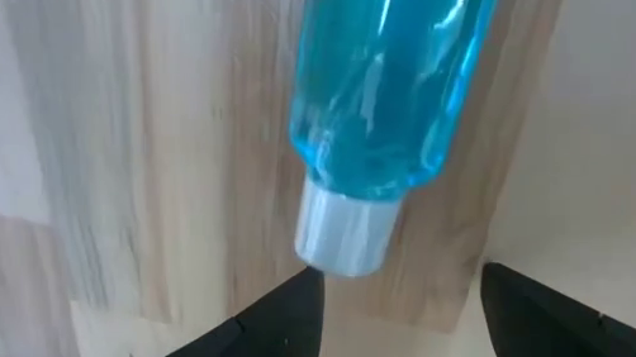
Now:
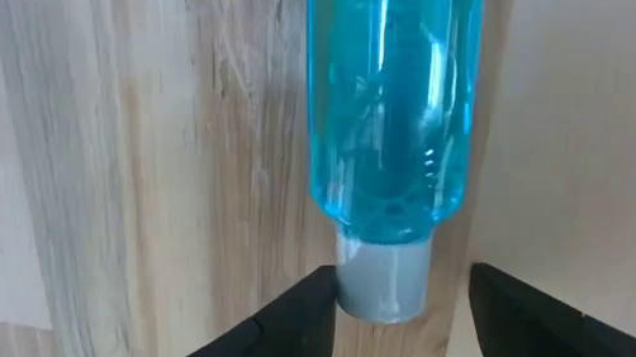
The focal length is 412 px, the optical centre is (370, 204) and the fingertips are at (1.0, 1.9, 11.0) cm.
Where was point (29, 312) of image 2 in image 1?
[28, 207]
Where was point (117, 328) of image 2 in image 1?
[121, 231]
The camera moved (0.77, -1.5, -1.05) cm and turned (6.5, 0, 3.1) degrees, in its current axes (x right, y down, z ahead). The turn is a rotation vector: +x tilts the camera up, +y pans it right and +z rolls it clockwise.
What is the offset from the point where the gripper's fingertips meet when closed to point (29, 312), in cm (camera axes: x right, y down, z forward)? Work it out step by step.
Same point in image 1: (28, 207)
Lens distortion: small
Without the rotation = (28, 207) rotated by (-6.5, 0, -3.1) degrees = (27, 273)
Disparity in y = 273 − 312 = -39 px
Pixels from centre = 273 − 204 = 69 px
Depth = (focal length × move down − pixels from centre × move ahead) / disparity = (412 × (-1.5) − 69 × (-1.05)) / (-39) = (-618 − (-72.45)) / (-39) = -545.55 / (-39) = 14.0 cm
Right of the camera = (x − centre x) × depth / focal length = (29 − 370) × 14.0 / 412 = -11.6 cm
Down from the camera = (y − centre y) × depth / focal length = (312 − 204) × 14.0 / 412 = 3.7 cm
Offset = (right, down, depth) − fingertips = (-11.6, 3.7, 14.0) − (1.0, 1.9, 11.0) = (-12.6, 1.8, 3.0) cm
Is that point where the fingertips would close? no
